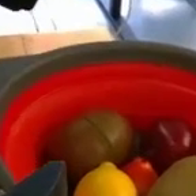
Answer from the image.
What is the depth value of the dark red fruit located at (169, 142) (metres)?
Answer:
It's roughly 0.319 m from the lens.
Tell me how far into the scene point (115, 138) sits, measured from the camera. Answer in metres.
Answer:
0.318 m from the camera.
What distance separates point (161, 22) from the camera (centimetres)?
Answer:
Depth: 287.8 cm.
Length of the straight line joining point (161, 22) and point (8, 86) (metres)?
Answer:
Approximately 2.666 m.
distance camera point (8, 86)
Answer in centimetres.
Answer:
The depth is 30.0 cm.
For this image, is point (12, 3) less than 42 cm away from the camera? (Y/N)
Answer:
Y
